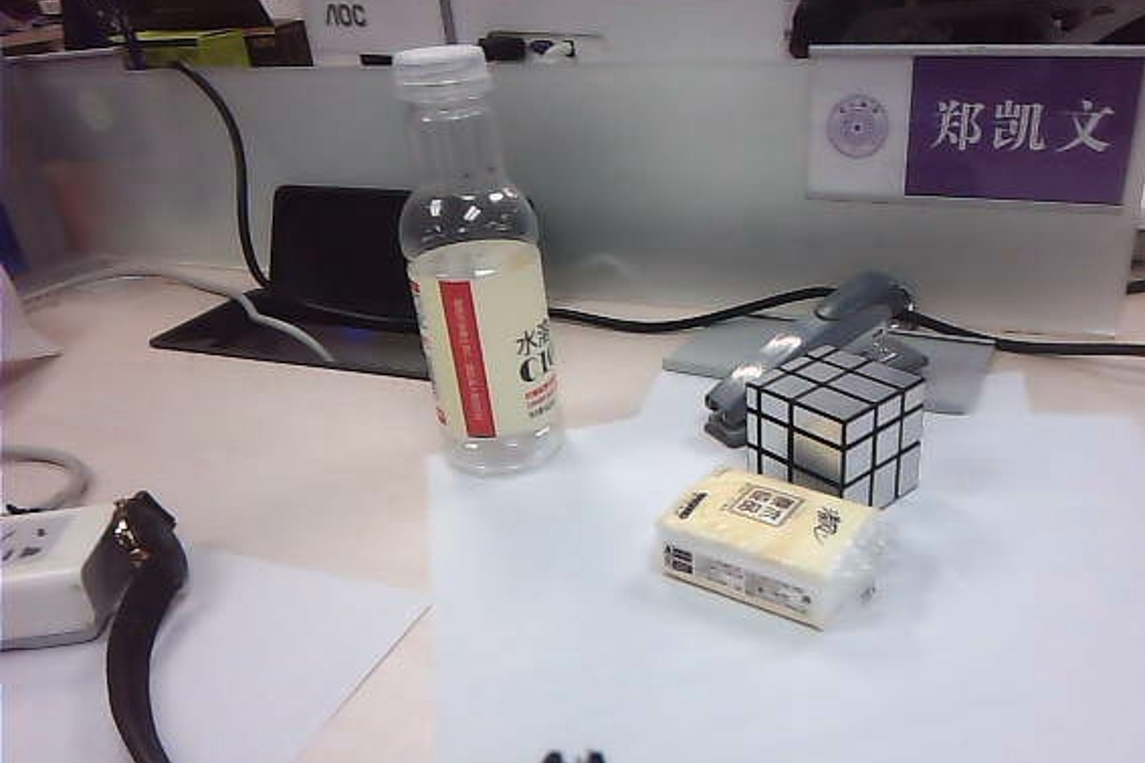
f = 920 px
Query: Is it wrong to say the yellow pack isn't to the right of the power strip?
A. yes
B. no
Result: A. yes
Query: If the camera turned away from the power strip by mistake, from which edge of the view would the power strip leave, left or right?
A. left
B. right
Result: A. left
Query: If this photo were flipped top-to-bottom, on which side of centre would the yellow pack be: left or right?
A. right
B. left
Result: A. right
